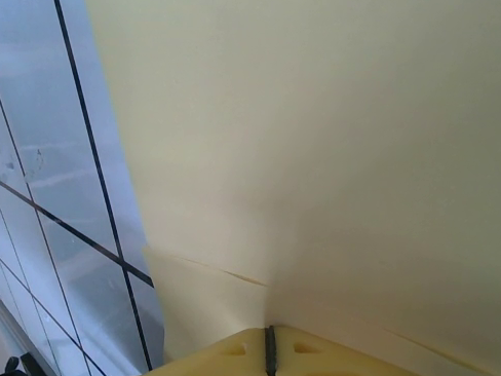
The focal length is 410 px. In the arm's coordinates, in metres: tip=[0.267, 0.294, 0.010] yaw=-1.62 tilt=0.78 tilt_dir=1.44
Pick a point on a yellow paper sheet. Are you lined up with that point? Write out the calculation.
Yellow paper sheet: at (347, 122)
Where the gripper would land if lowered vertically: (278, 344)
Error right in the picture ~ 0.016 m
Error up in the picture ~ 0.055 m
Picture right, in the arm's axes = (cos(yaw), sin(yaw)) = (cos(-1.62), sin(-1.62)) = (-0.049, -0.999)
Picture up, in the arm's axes = (-sin(yaw), cos(yaw)) = (0.999, -0.049)
Move = error right * picture right + error up * picture up = 0.016 * (-0.049, -0.999) + 0.055 * (0.999, -0.049) = (0.054, -0.019) m
New position = tip + move = (0.267, 0.294) + (0.054, -0.019) = (0.321, 0.275) m
Length of the move = sqrt(0.054**2 + (-0.019)**2) = 0.057 m
Lined up (within 0.02 m)? 0.057 >= 0.02, so no
